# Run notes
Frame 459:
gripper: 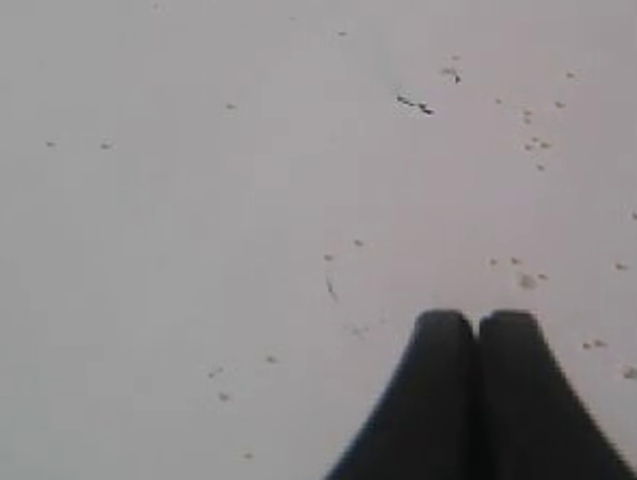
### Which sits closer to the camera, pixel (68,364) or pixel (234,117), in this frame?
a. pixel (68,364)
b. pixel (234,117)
a

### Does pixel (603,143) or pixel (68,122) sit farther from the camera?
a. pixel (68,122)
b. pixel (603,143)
a

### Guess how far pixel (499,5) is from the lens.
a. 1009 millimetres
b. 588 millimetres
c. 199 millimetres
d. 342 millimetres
d

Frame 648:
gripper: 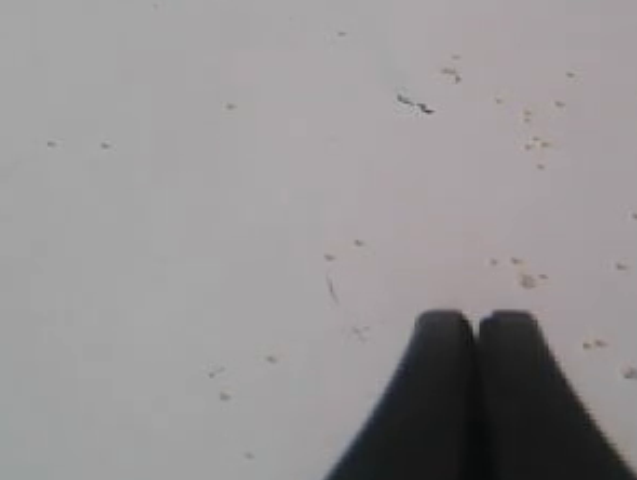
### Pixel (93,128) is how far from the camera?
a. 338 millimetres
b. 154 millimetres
a

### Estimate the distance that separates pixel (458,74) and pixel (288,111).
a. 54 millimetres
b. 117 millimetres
a

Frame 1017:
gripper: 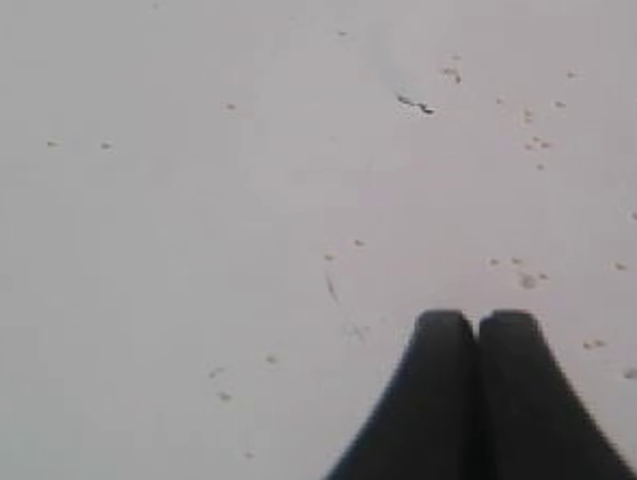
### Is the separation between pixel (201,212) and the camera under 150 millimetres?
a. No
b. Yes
a

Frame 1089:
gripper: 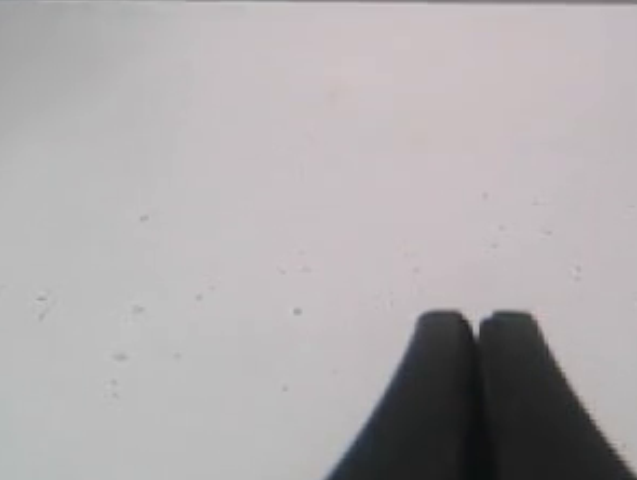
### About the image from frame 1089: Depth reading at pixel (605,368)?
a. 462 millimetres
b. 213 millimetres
a

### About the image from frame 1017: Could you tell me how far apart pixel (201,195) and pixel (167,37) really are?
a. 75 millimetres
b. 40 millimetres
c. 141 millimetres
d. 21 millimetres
a

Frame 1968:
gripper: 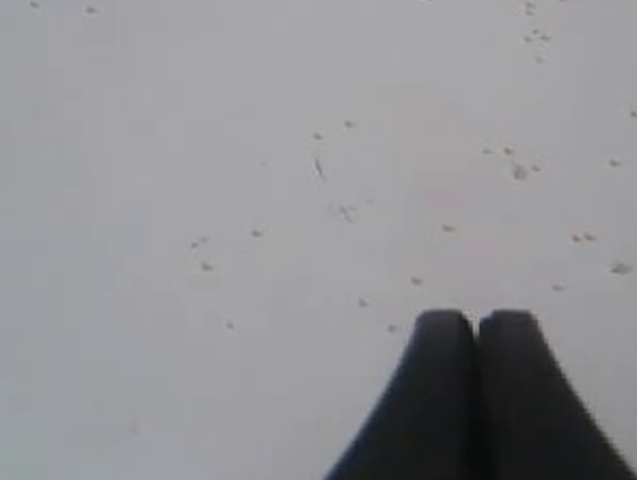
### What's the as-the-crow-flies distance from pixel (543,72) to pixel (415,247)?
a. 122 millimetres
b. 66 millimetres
b

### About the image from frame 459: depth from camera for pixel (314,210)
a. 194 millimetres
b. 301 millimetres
b

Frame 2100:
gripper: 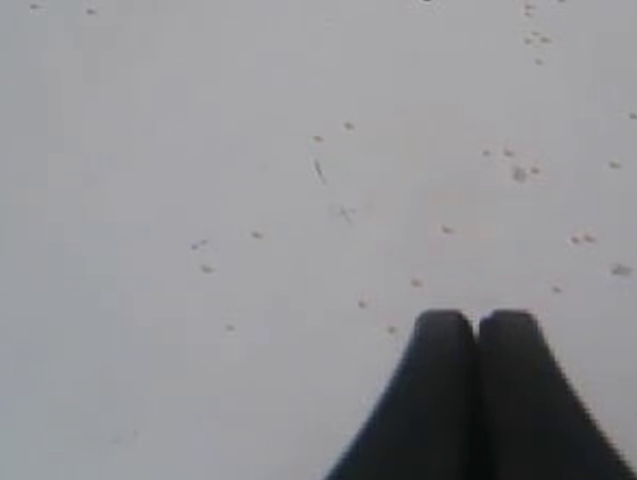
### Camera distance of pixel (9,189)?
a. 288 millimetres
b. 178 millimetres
a

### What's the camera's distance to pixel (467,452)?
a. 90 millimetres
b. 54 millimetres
a

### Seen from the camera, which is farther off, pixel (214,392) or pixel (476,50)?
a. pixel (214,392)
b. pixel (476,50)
b

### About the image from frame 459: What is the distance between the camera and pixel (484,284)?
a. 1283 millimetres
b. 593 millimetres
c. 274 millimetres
c

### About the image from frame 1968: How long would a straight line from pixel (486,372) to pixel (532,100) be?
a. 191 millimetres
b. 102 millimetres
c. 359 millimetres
a

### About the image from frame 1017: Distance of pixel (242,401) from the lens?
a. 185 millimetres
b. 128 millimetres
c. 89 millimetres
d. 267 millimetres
d

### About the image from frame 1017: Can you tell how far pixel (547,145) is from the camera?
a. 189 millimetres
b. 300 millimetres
b

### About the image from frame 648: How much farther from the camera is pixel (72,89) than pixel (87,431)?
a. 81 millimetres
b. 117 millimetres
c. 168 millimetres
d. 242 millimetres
a

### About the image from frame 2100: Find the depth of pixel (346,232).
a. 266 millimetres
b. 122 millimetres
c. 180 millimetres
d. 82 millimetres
a

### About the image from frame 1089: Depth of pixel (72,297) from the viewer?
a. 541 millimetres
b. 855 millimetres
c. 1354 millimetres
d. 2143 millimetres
a

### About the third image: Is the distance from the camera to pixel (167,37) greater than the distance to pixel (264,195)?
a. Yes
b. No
a

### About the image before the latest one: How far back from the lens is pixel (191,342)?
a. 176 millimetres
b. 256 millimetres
b

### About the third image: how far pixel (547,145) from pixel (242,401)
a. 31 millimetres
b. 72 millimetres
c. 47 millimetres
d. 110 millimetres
d

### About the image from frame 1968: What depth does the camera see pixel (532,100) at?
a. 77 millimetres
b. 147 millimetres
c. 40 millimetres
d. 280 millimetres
d

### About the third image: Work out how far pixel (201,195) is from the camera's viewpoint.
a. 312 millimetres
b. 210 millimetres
a

